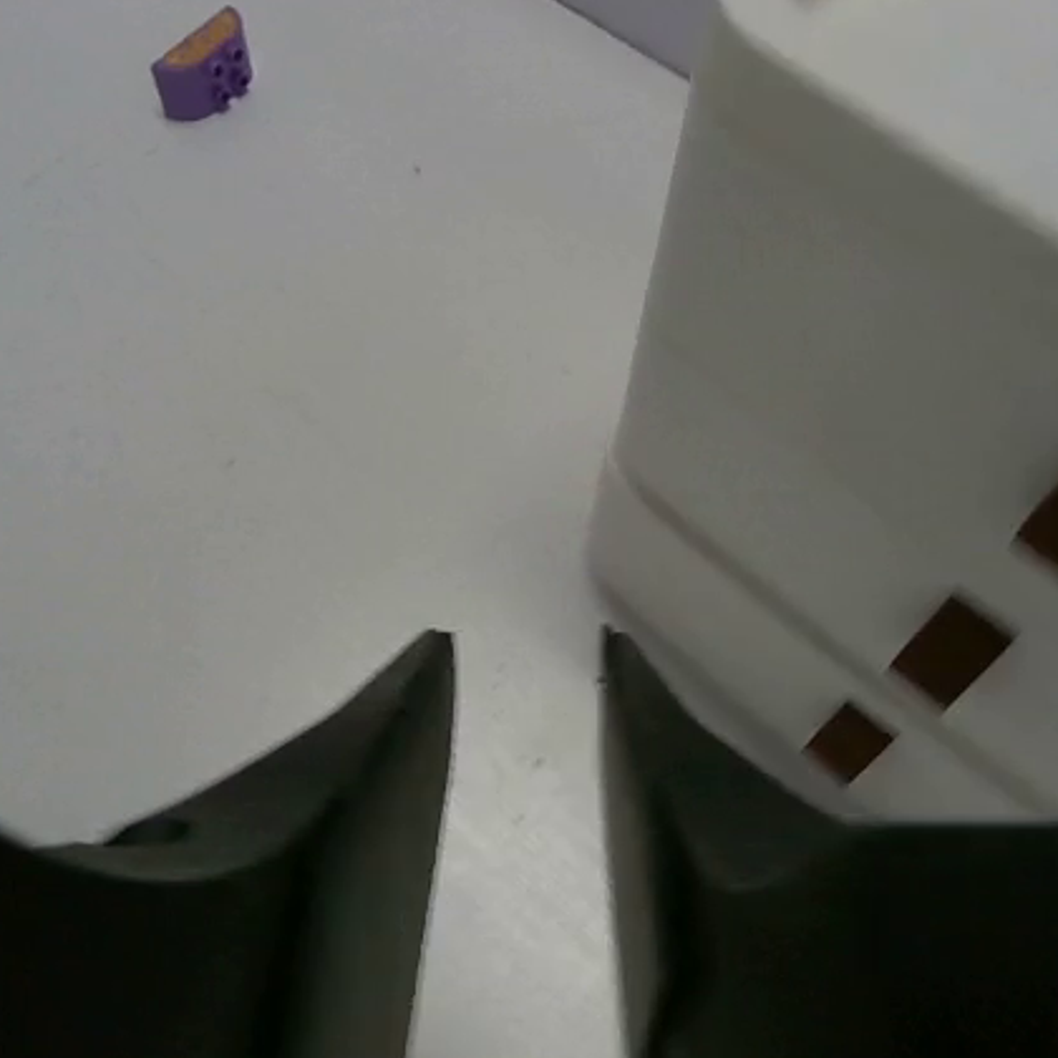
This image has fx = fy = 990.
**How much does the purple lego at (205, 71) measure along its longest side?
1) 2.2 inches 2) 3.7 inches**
1

